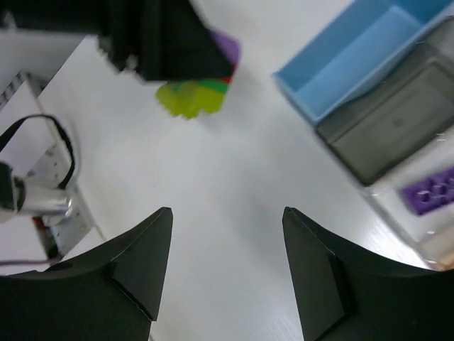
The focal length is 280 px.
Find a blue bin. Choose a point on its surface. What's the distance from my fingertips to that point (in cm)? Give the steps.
Where the fingertips would meet: pixel (227, 214), depth: about 14.9 cm
Blue bin: pixel (369, 38), depth: about 33.5 cm
Ahead = object depth - fingertip depth = 33.5 - 14.9 = 18.6 cm
Right of the fingertips: about 17.0 cm
Down from the fingertips: about -18.6 cm
Straight-line distance = sqrt(ahead^2 + right^2 + down^2) = sqrt(18.6^2 + 17.0^2 + (-18.6)^2) = 31.3 cm
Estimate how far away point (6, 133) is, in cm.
45.9
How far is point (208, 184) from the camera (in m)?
0.40
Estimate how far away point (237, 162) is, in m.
0.39
